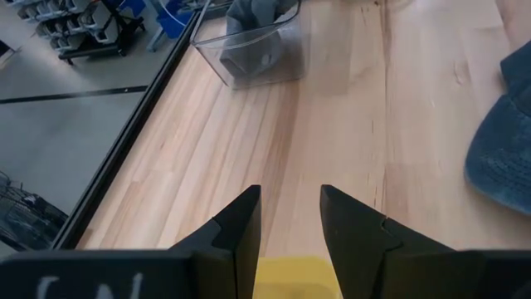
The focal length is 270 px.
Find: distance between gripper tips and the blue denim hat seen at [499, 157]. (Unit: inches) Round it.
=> 9in
